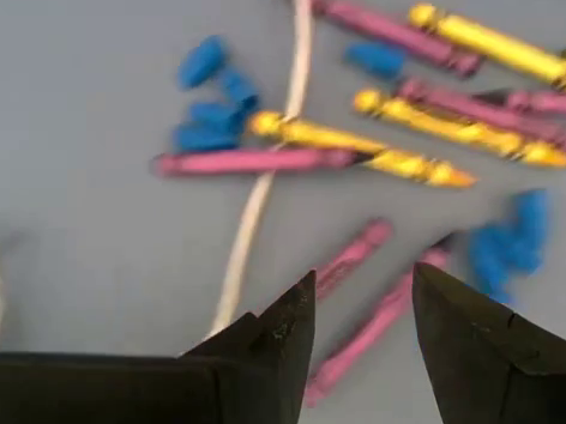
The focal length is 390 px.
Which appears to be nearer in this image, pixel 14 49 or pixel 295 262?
pixel 295 262

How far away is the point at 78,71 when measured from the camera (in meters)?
0.179

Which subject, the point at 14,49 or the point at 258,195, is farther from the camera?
the point at 14,49

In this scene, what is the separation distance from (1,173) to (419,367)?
0.192 m

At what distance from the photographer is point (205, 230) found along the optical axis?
0.164 metres

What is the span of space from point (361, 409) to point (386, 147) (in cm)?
10.6

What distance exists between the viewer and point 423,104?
157 millimetres

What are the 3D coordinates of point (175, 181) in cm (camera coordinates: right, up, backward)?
(-4.5, 1.3, -16.8)

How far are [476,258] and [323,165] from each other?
7.1 cm

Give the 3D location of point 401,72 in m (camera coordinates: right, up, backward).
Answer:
(0.051, 0.060, -0.163)

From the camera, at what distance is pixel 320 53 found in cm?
16.9

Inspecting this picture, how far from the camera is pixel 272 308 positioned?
0.255 ft

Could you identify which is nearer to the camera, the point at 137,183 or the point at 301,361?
the point at 301,361

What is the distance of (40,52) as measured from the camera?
181 millimetres

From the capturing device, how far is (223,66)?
0.171m

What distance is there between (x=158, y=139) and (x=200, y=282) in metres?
0.063

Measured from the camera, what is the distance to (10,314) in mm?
168

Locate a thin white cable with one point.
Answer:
(257, 201)
